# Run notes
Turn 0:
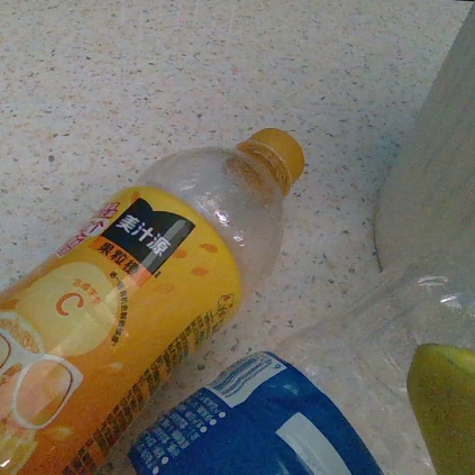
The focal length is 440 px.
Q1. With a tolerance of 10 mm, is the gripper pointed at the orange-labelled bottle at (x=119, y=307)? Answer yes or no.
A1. No.

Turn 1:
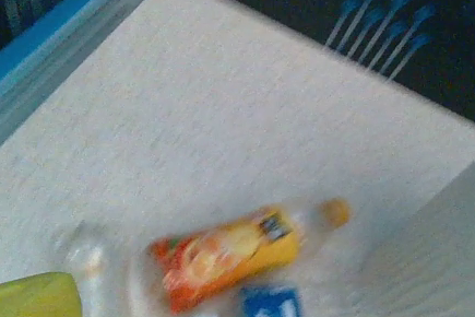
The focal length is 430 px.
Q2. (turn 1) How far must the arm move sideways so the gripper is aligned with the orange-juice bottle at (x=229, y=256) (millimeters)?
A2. 49 mm left.

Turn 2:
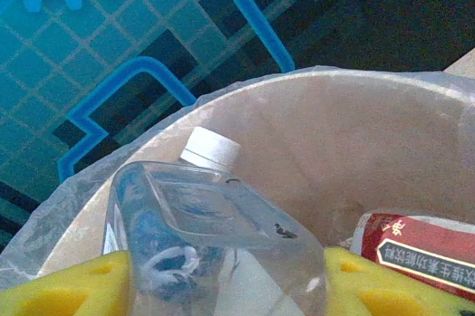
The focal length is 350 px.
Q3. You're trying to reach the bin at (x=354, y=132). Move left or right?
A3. Right.

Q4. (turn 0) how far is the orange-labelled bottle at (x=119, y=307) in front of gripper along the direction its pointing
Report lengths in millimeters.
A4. 27 mm.

